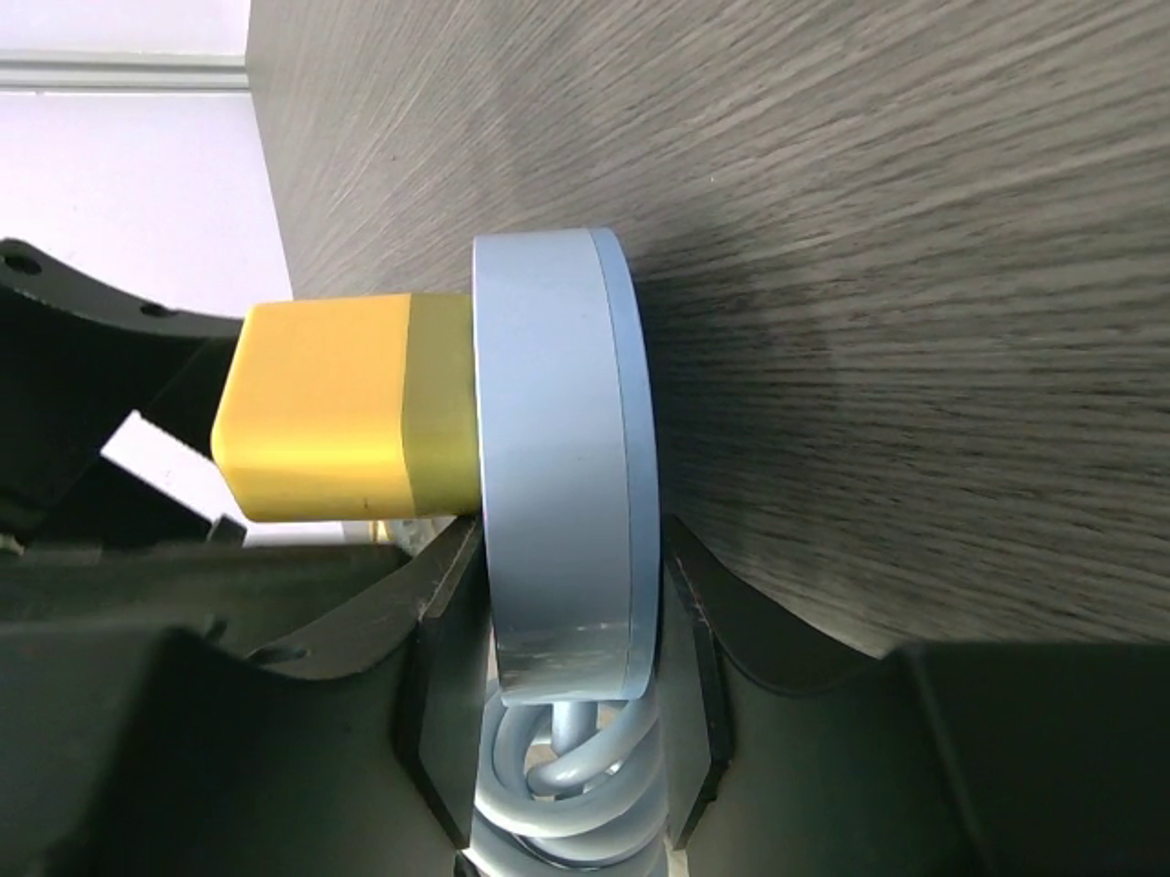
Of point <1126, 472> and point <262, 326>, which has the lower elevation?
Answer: Point <1126, 472>
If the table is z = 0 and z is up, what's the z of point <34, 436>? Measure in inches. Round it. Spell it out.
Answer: Five inches
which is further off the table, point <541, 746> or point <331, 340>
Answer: Point <331, 340>
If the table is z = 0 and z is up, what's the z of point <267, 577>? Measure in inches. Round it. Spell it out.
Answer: Four inches
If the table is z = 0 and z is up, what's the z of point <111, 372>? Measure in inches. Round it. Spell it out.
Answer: Five inches
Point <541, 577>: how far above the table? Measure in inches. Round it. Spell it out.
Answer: Two inches
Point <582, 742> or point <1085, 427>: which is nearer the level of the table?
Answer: Point <1085, 427>
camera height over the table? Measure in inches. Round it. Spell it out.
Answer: Four inches
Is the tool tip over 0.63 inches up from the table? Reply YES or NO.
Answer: YES
